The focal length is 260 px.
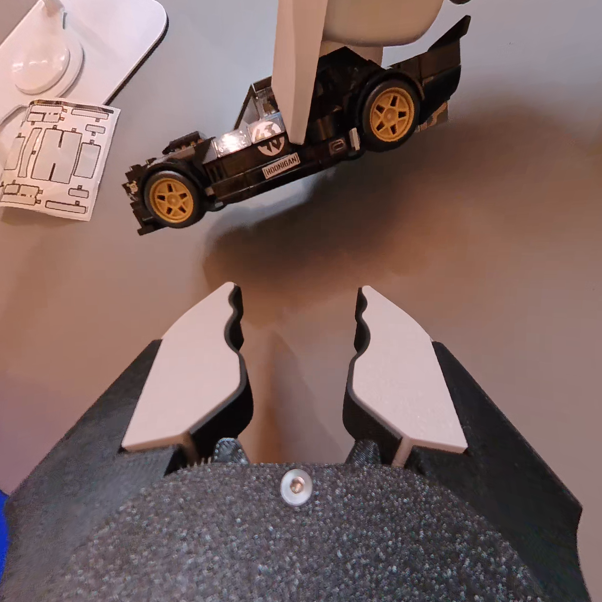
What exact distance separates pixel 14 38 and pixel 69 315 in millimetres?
313

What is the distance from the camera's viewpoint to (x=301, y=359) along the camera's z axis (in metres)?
0.17

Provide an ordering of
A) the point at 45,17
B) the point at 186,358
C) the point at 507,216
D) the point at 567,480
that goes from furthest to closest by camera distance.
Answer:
the point at 45,17 > the point at 507,216 > the point at 567,480 > the point at 186,358

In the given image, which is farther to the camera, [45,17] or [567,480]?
[45,17]

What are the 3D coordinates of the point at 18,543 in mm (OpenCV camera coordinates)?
(-48, 41, 44)

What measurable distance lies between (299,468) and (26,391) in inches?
10.50

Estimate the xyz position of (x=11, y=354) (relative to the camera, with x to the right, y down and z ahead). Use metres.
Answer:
(-0.236, 0.044, 0.214)

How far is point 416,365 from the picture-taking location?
8.1 cm

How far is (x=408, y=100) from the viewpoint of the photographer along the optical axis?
10.5 centimetres

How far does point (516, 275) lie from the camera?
6.18 inches

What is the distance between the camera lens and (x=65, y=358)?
204mm

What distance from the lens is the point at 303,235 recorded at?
18.7cm

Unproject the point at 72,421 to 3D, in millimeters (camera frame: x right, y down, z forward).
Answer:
(-169, 89, 193)

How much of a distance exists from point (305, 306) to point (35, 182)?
0.26 meters

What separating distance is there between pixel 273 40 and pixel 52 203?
230mm

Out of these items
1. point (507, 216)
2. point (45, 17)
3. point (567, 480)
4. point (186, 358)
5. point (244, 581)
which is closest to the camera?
point (244, 581)

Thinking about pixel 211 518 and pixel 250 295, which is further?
pixel 250 295

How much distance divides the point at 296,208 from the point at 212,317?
12.2 cm

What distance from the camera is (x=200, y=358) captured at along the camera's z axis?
81 millimetres

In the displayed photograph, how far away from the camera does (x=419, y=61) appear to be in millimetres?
107

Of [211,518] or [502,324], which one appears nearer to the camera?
[211,518]

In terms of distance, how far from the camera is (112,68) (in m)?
0.25

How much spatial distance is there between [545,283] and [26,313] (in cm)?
37.7
